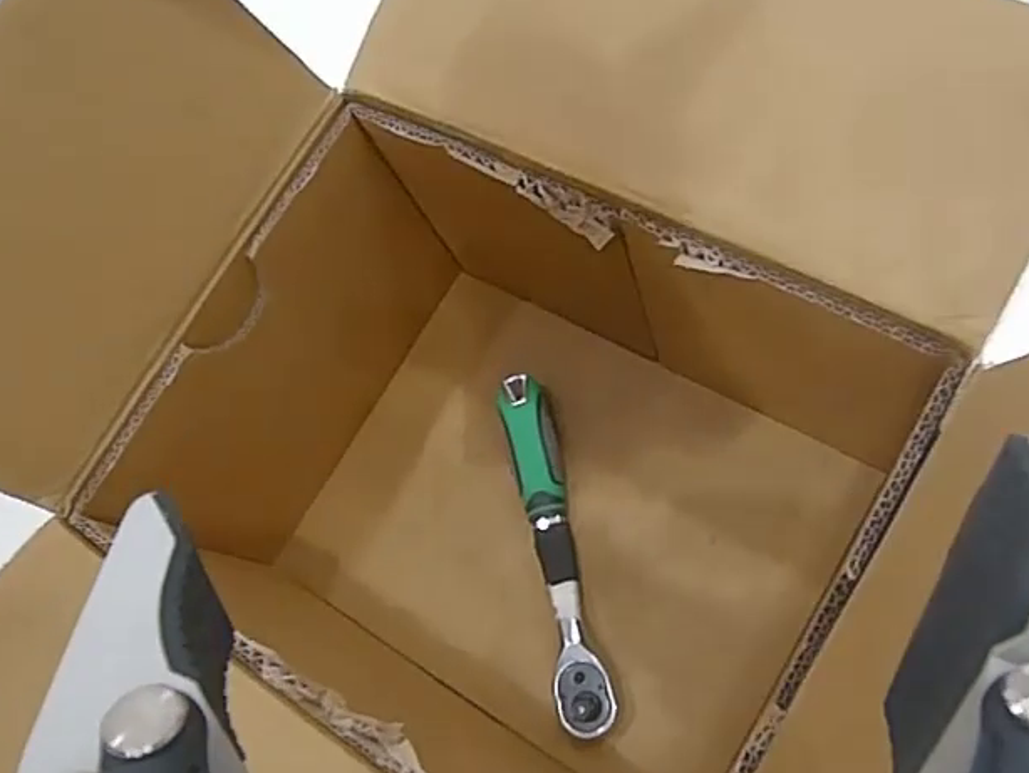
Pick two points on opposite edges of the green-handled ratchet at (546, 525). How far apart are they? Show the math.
Physical span ≈ 19.5 cm
Edge pixels: (513, 376), (593, 738)
Apparent span = sqrt((593 - 513)^2 + (738 - 376)^2) = 371 px
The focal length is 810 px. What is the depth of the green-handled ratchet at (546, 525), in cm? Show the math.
Depth = focal length * physical span / apparent span = 810 * 19.5 / 371 = 42.6 cm
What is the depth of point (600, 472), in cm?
45.9
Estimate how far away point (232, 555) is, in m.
0.45
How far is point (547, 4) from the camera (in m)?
0.34
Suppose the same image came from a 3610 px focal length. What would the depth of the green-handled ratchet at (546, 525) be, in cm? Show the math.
Depth = focal length * physical span / apparent span = 3610 * 19.5 / 371 = 189.7 cm
